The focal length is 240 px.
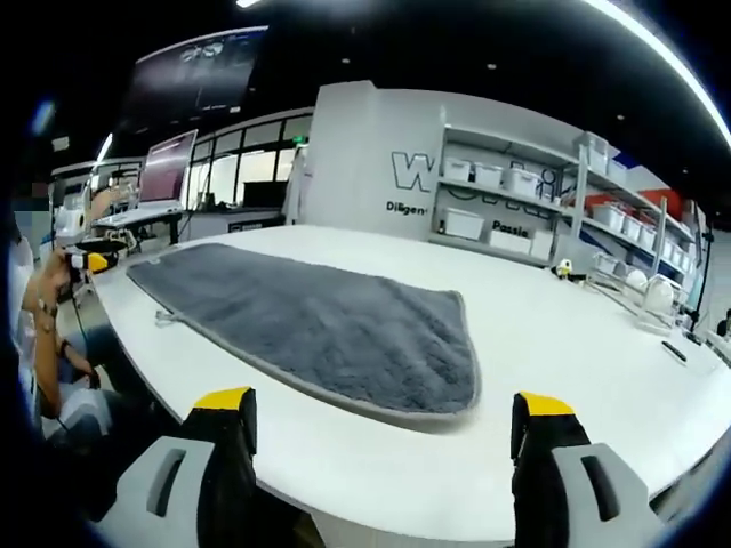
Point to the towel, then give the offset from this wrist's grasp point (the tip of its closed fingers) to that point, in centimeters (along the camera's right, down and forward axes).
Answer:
(320,325), offset (-8.1, -0.6, 15.2)

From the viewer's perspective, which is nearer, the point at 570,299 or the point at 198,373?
the point at 198,373

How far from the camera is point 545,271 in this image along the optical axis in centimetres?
101.8

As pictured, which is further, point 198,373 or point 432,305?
point 432,305

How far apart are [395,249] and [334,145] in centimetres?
247.2

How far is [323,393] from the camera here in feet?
0.587

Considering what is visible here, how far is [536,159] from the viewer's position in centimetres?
207.1

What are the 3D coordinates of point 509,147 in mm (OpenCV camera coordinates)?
(1394, -1463, 2005)

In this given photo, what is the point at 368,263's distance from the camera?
0.623 metres

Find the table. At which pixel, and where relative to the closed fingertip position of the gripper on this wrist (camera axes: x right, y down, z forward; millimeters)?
(548, 343), offset (256, 37, 178)

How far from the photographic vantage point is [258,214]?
2.434 metres

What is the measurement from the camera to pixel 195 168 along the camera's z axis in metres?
3.909

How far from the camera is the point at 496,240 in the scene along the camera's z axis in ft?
7.214

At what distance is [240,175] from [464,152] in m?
3.919

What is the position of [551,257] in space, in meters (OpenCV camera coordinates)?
(1.867, -0.297, 2.141)

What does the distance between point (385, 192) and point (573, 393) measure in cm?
289.0

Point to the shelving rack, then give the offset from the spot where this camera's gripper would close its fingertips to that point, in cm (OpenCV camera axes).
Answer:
[538, 211], offset (189.2, -92.9, 221.9)

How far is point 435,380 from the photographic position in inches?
8.11

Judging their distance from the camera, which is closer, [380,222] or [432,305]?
[432,305]

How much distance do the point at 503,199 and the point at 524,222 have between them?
1.251 feet
